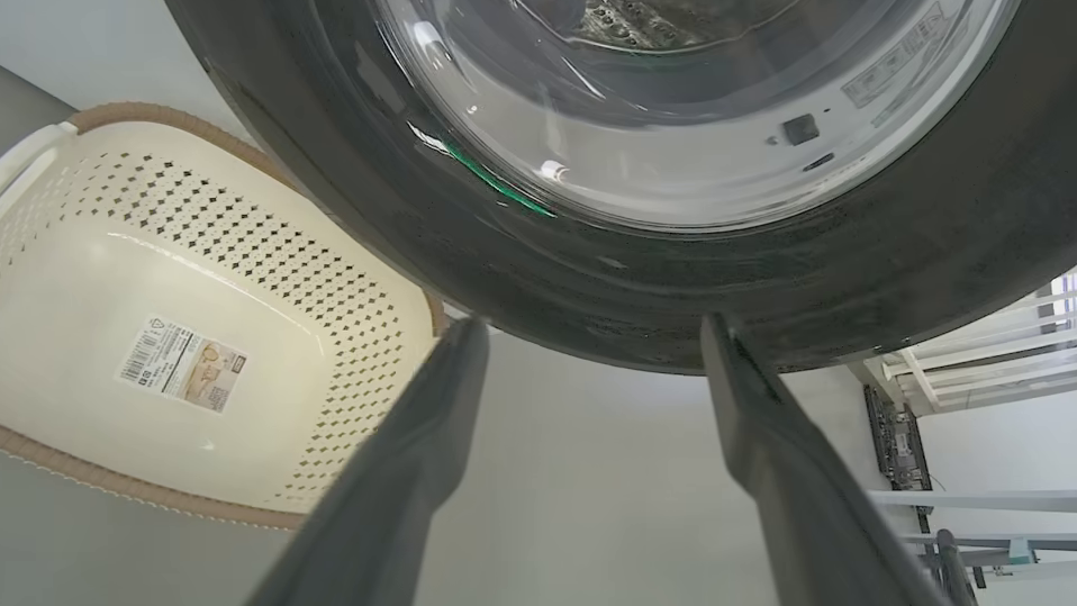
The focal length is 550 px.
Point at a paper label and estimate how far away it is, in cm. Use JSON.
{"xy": [179, 365], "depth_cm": 40.1}
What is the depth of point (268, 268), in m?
0.452
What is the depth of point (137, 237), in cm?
40.0
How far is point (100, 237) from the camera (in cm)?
38.2
